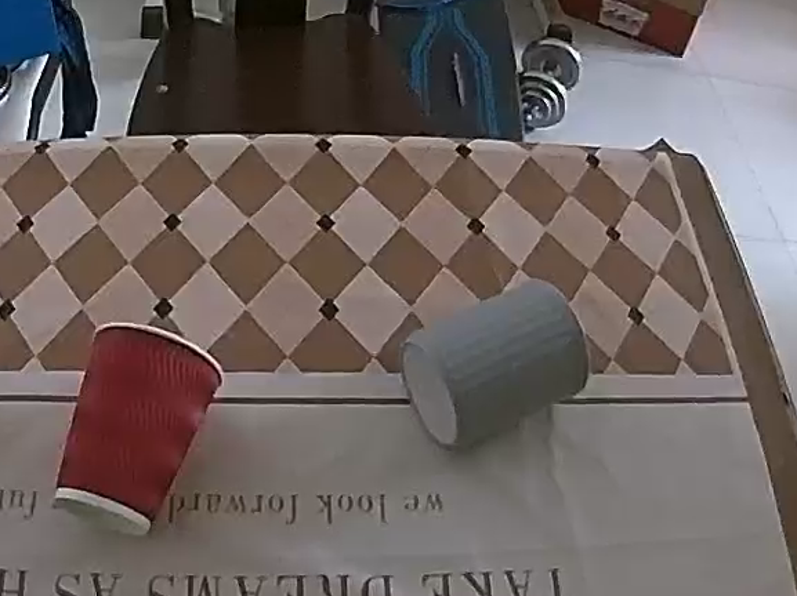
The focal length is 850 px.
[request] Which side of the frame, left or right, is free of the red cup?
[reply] right
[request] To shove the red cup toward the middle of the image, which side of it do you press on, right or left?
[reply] left
